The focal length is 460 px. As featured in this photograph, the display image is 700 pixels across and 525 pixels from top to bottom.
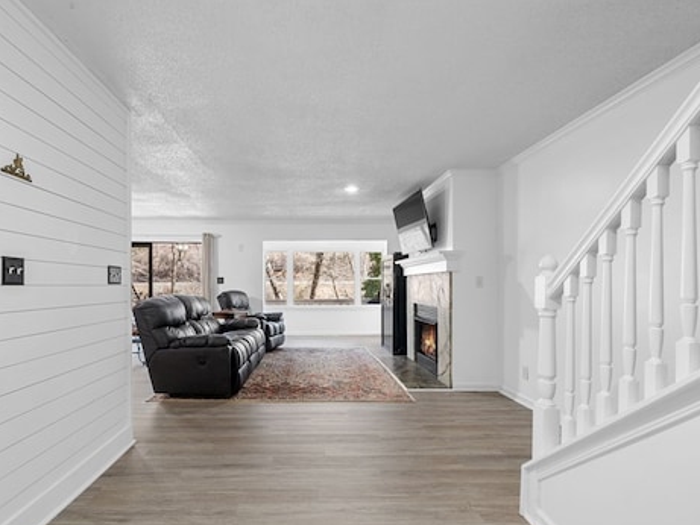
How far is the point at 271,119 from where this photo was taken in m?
3.50

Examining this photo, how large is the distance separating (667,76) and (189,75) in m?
2.82

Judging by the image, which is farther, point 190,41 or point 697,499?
point 190,41

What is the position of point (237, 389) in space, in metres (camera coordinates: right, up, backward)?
(-1.18, -1.32, -4.65)

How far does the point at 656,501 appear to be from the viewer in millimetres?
1503

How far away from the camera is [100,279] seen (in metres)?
2.73

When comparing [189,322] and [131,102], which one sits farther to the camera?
[189,322]

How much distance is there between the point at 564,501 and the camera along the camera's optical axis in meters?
2.02

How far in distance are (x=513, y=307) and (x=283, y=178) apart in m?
2.93

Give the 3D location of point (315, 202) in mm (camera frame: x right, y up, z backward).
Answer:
(-559, 914, -7088)

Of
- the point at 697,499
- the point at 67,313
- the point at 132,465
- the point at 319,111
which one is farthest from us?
the point at 319,111

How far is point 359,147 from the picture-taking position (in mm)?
4291

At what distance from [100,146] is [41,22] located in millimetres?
792

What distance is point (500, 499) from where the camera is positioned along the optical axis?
2.43 m

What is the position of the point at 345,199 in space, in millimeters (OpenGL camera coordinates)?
(-90, 925, -6874)

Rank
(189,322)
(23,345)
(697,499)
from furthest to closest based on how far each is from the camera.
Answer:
(189,322) → (23,345) → (697,499)

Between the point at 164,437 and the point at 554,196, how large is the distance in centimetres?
371

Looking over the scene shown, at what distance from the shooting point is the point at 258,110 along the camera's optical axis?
3.31 meters

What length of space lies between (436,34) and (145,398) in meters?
4.06

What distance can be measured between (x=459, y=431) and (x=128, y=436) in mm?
2451

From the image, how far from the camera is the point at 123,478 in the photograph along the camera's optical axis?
8.31 feet

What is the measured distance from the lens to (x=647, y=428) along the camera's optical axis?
5.14 feet

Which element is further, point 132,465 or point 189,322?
point 189,322
